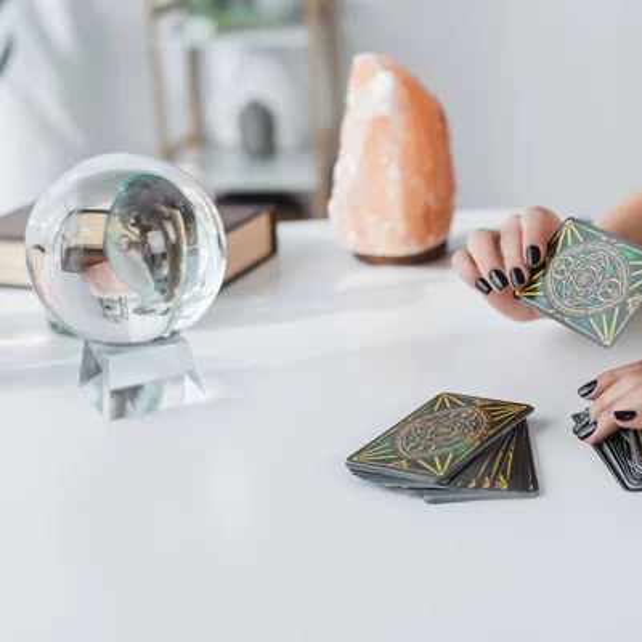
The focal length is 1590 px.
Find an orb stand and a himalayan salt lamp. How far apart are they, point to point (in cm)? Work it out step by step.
Orb stand: at (140, 376), depth ≈ 101.5 cm
Himalayan salt lamp: at (392, 167), depth ≈ 129.1 cm
Difference across the image ≈ 21.6 cm
Depth difference = 129.1 − 101.5 = 27.6 cm
Distance = √(difference across the image² + depth difference²) = √(21.6² + 27.6²) = 35.0 cm
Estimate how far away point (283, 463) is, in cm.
94.4
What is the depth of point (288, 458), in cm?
95.0
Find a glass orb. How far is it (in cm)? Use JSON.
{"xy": [125, 249], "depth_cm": 99.5}
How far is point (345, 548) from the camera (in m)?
0.86
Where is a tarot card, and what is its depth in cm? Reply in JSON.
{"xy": [437, 438], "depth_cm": 94.0}
